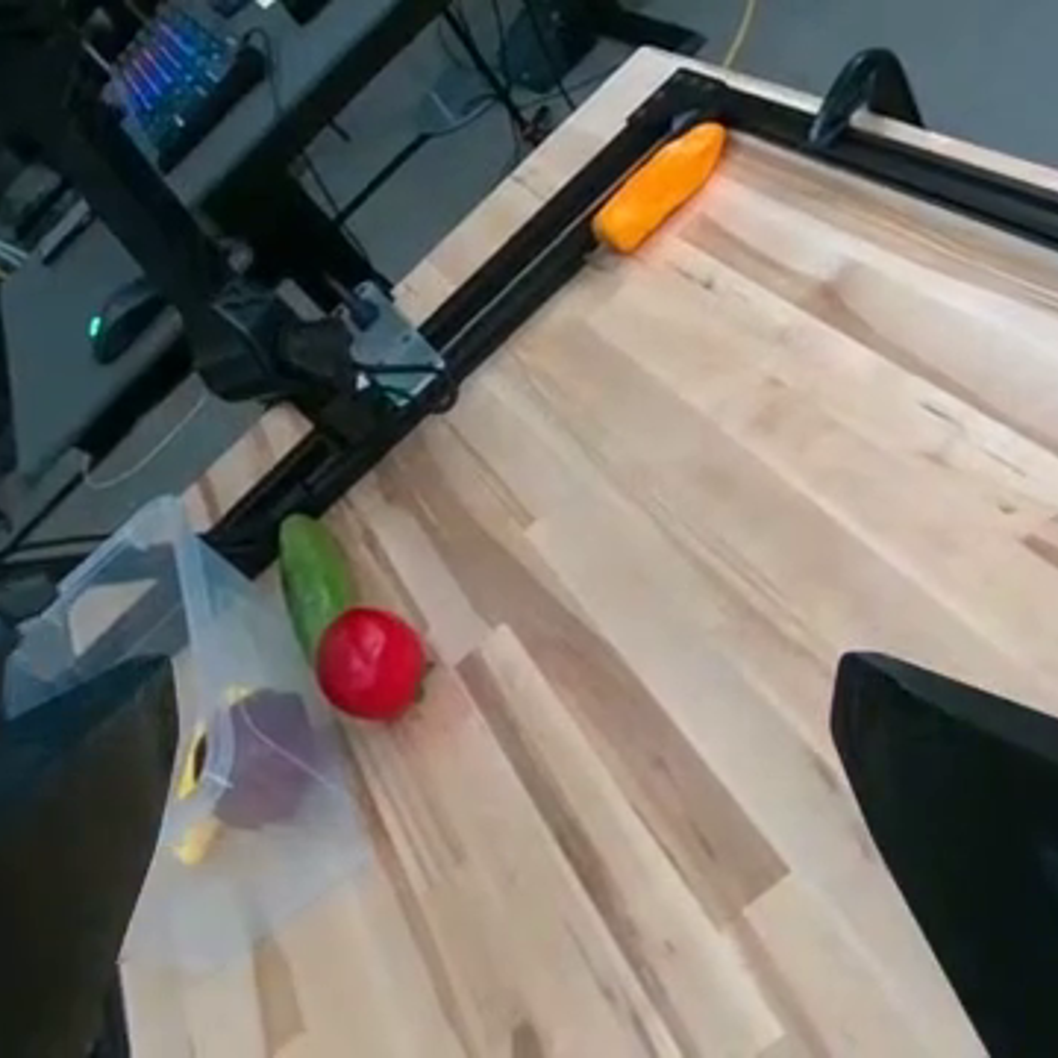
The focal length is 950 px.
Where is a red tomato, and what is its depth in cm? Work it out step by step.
Location: (371, 659)
Endpoints: (371, 609), (371, 718)
Size in the image = 718 − 609 = 109 px
Physical size ≈ 6.8 cm
Depth = focal length × physical size / size in the image = 950 × 6.8 / 109 = 59.3 cm
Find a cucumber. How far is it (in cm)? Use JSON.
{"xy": [318, 586], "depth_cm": 67.9}
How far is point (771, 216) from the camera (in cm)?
65.2
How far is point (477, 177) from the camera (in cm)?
274.3
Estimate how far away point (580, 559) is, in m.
0.595
